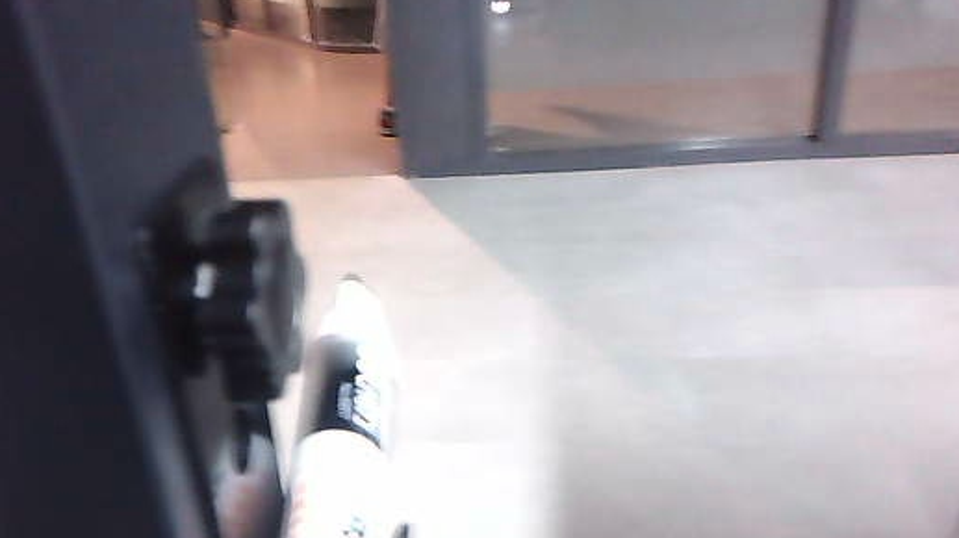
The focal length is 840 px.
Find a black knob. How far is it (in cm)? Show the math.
Position in the image: (251, 275)
Endpoints: (248, 201), (248, 399)
Span in pixels = 399 − 201 = 198 px
True span ≈ 2.3 cm
Distance from the camera = focal length × true span / span in pixels = 840 × 2.3 / 198 = 9.8 cm
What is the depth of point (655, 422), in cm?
160.6
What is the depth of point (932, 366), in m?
1.66
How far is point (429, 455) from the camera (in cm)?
158.0
